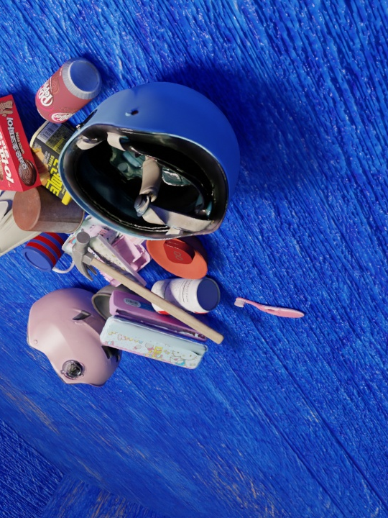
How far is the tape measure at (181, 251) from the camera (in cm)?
113.1
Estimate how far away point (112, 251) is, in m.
1.275
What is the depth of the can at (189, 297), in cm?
126.9
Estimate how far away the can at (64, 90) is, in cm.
97.4
